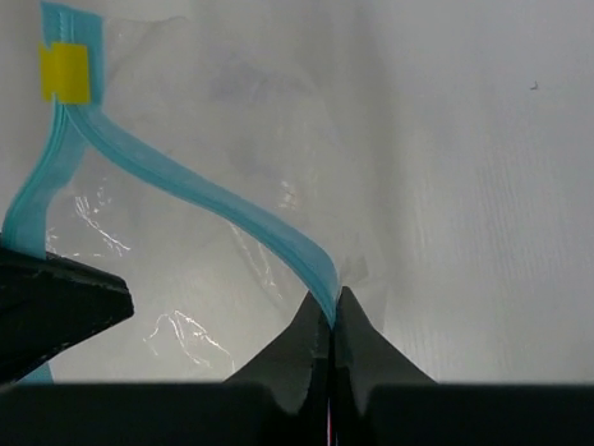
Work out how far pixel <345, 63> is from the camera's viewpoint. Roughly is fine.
That's 30 centimeters.
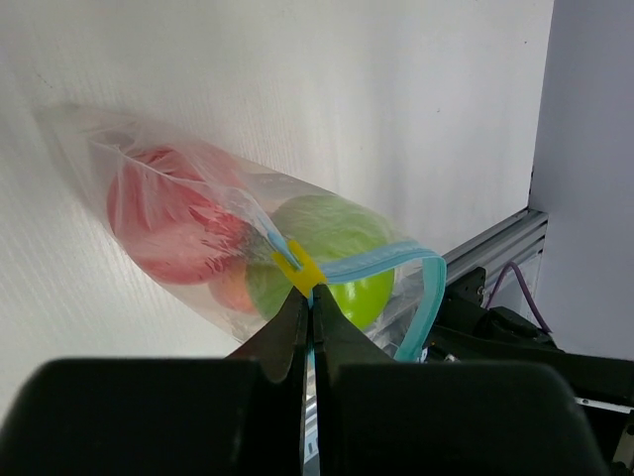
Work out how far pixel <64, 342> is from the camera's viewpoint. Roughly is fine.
That's 25 centimeters.
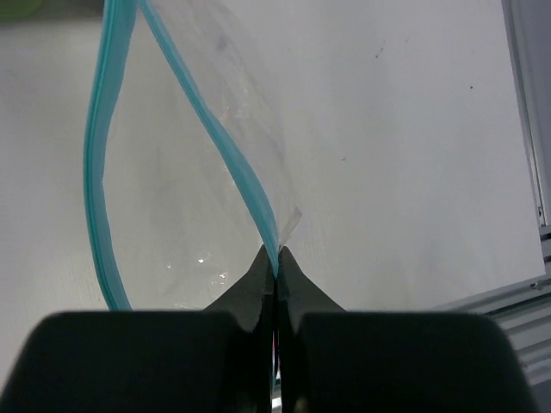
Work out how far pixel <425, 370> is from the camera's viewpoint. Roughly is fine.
That's 3 centimeters.
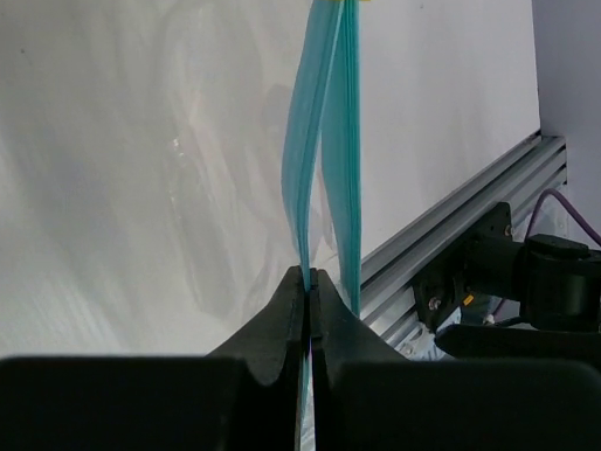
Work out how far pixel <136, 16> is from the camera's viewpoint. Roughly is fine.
That's 25 centimeters.
